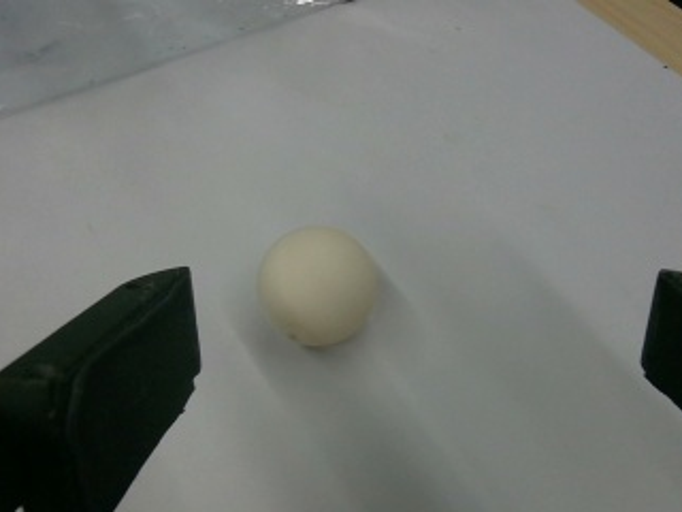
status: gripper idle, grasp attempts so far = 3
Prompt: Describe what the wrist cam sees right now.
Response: A cream-colored ball sits on a white surface, with dark gripper fingers at the left and right edges. Something clear and plastic-looking is at the top left, and a bit of light wood shows in the top right corner.

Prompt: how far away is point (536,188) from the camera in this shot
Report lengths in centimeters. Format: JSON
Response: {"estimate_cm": 20.2}

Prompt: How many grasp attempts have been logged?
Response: 3 grasp attempts have been logged so far.

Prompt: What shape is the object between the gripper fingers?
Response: It's round, like a sphere.

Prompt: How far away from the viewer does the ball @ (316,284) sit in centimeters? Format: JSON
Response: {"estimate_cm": 14.0}

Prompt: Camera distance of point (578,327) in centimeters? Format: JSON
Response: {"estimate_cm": 17.0}

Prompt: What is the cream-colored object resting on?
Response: It's resting on a flat white surface.

